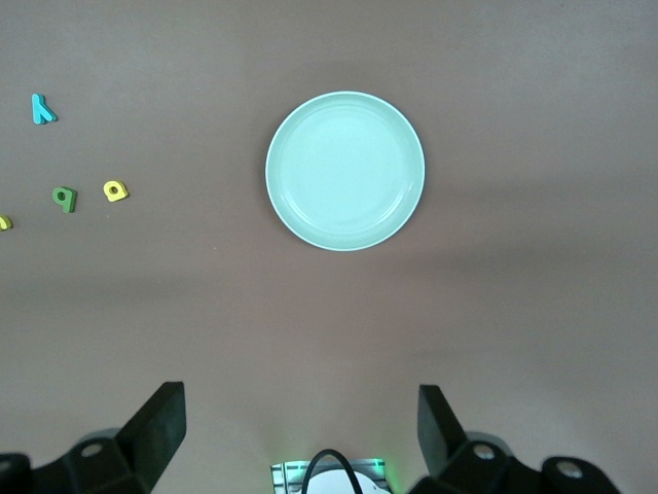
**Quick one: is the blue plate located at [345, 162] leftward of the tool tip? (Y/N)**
N

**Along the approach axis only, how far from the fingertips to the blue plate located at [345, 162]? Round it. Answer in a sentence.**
The approach depth from the fingertips to the blue plate located at [345, 162] is about 36 cm.

